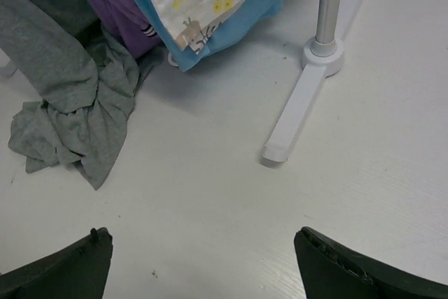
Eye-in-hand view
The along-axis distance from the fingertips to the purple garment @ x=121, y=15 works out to 0.311 meters.
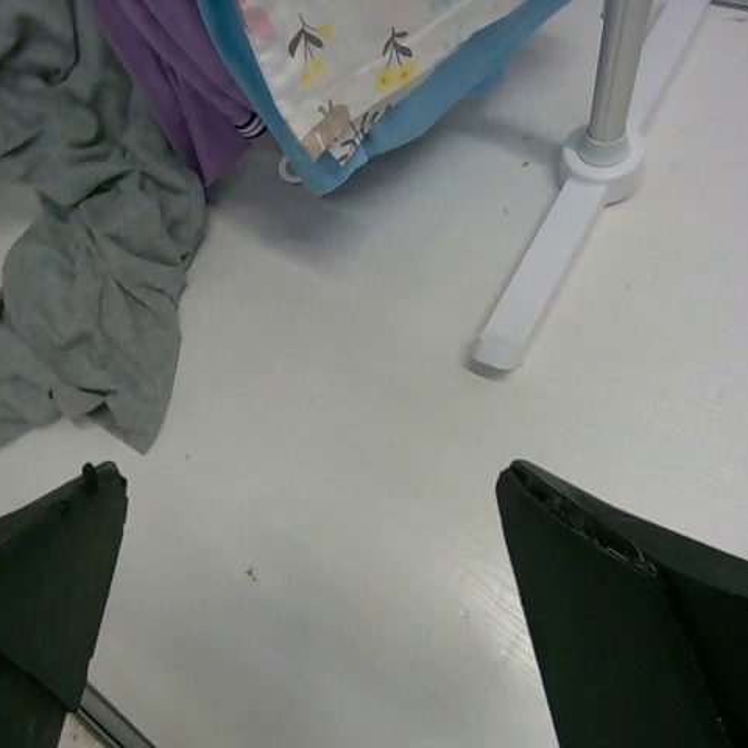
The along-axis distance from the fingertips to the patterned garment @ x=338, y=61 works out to 0.252 meters.
